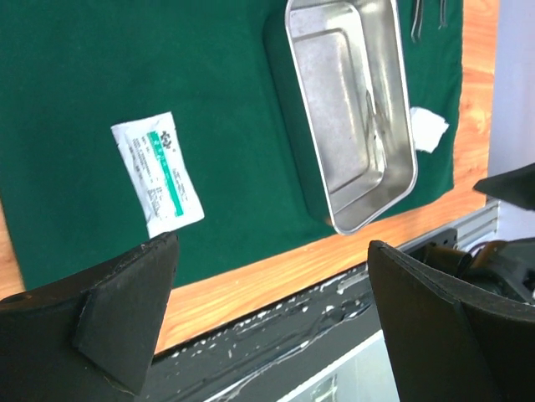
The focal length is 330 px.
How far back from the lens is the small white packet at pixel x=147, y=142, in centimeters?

Roughly 25.3 cm from the viewpoint.

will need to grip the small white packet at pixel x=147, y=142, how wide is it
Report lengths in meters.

0.043 m or so.

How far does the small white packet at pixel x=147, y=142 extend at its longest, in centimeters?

9.1 cm.

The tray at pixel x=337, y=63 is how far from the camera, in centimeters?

Its depth is about 36.7 cm.

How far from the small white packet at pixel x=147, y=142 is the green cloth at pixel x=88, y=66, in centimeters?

They're about 6.4 cm apart.

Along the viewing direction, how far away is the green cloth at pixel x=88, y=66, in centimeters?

Its depth is about 22.5 cm.

